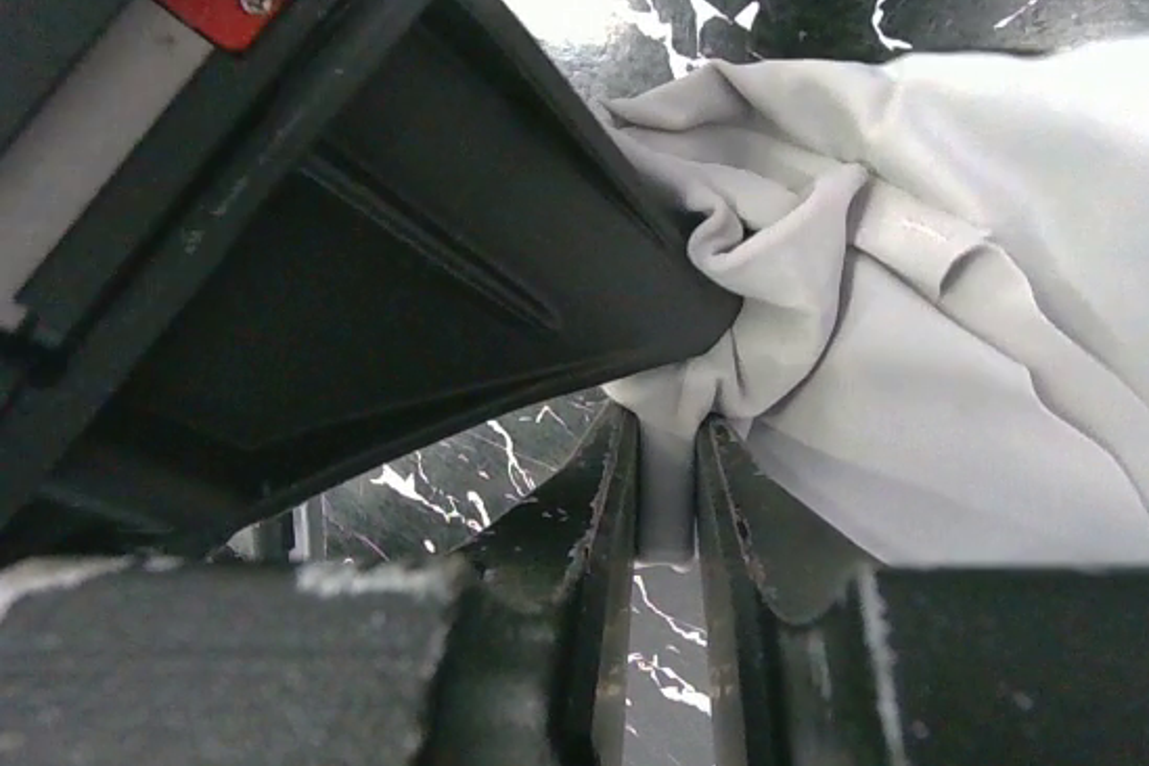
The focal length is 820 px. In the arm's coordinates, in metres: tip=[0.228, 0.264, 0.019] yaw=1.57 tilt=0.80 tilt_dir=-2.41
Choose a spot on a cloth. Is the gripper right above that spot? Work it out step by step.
Cloth: pixel (1034, 333)
Where the gripper would land: (668, 427)
Error right in the image ≈ 0.057 m
Error up in the image ≈ 0.025 m
Image right, in the arm's axes = (cos(yaw), sin(yaw)) = (cos(1.57), sin(1.57)) = (0.001, 1.000)
Image up, in the arm's axes = (-sin(yaw), cos(yaw)) = (-1.000, 0.001)
Move = error right × image right + error up × image up = 0.057 × (0.001, 1.000) + 0.025 × (-1.000, 0.001) = (-0.025, 0.057) m
Target = tip + move = (0.228, 0.264) + (-0.025, 0.057) = (0.203, 0.321) m
Distance to move = √((-0.025)² + 0.057²) = 0.062 m
Lined up (within 0.02 m)? 0.062 ≥ 0.02, so no
